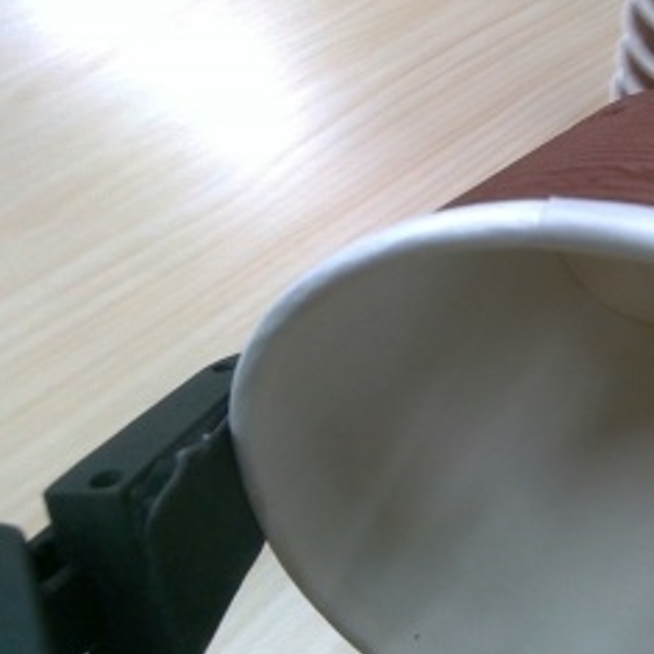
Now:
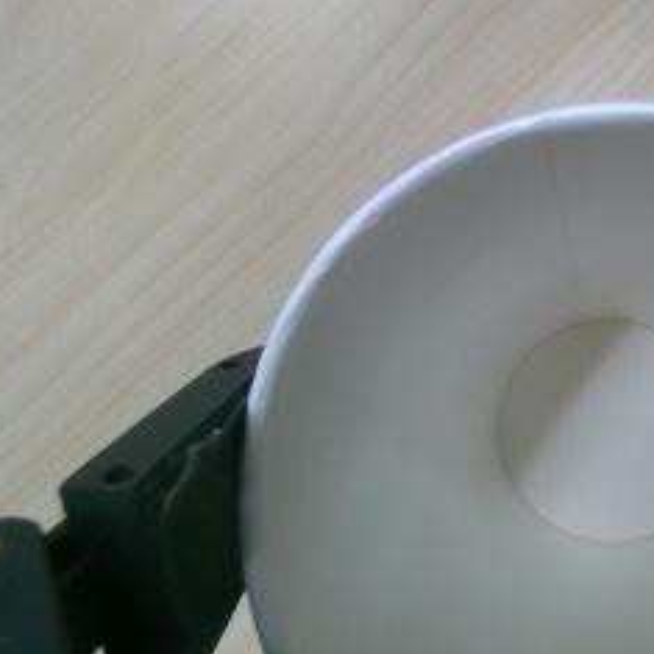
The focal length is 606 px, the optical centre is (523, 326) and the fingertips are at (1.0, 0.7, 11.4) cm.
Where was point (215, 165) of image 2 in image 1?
[151, 207]
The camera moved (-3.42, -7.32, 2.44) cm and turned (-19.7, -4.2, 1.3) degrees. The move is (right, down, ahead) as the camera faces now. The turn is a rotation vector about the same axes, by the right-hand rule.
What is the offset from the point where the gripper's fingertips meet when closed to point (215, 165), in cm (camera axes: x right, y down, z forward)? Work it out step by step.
In image 1: (151, 207)
Lens distortion: small
Corrected for the turn = (151, 207) rotated by (19.7, 4.2, -1.3) degrees = (160, -14)
Disparity in y = -14 - 165 = -179 px
Pixels from centre = -14 - 326 = -340 px
Depth = (focal length × move down - pixels from centre × move ahead) / disparity = (606 × (-7.32) - (-340) × 2.44) / (-179) = (-4435.92 - (-829.6)) / (-179) = -3606.32 / (-179) = 20.1 cm
Right of the camera = (x - centre x) × depth / focal length = (215 - 523) × 20.1 / 606 = -10.2 cm
Down from the camera = (y - centre y) × depth / focal length = (165 - 326) × 20.1 / 606 = -5.3 cm
From the fingertips = (right, down, depth) - fingertips = (-10.2, -5.3, 20.1) - (1.0, 0.7, 11.4) = (-11.2, -6.0, 8.7) cm
Between the fingers? no
